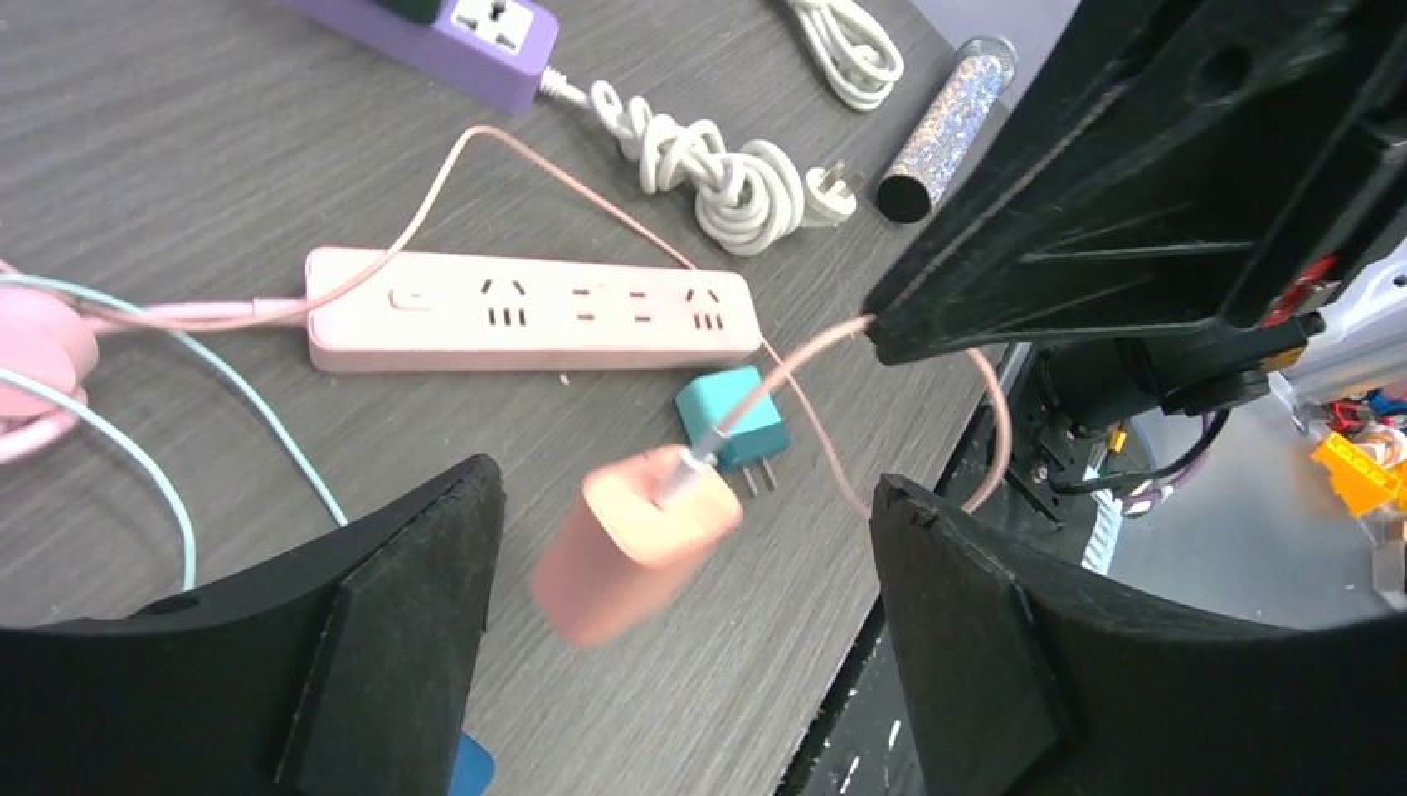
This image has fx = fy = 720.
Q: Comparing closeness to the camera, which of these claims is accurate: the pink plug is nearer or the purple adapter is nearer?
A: the pink plug is nearer
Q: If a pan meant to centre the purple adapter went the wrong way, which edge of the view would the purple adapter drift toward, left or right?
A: left
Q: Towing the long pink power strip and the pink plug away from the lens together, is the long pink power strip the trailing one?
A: no
